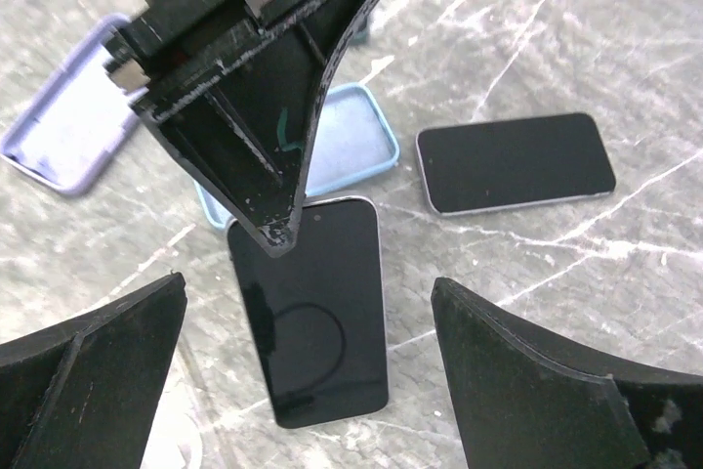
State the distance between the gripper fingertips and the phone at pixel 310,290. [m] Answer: 0.06 meters
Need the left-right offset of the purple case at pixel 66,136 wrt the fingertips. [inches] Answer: 8 inches left
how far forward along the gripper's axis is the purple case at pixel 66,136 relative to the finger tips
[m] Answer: 0.19 meters
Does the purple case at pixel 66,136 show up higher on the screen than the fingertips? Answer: yes
